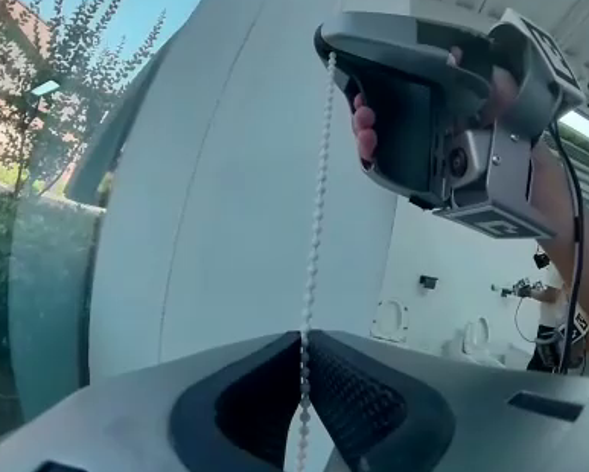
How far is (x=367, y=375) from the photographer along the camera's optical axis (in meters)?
0.068

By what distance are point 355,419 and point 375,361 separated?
2.5cm

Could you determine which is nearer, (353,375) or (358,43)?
(353,375)

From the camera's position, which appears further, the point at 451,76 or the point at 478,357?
the point at 478,357

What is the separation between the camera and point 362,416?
0.069m

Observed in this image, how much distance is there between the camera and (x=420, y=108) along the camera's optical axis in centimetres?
13.1

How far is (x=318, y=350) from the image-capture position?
3.68 inches

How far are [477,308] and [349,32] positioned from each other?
9.874ft

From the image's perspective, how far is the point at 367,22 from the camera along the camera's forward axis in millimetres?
92

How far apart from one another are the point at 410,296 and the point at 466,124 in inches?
101.38

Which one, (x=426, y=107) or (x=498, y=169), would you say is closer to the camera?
(x=498, y=169)

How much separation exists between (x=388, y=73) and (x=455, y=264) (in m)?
2.820

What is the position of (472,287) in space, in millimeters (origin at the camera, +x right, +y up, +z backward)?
(1991, -598, -2196)

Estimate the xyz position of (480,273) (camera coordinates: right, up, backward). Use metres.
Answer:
(2.111, -0.453, -2.209)

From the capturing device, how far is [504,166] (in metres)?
0.088

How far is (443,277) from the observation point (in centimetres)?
227.5

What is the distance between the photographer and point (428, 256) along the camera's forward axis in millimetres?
2350
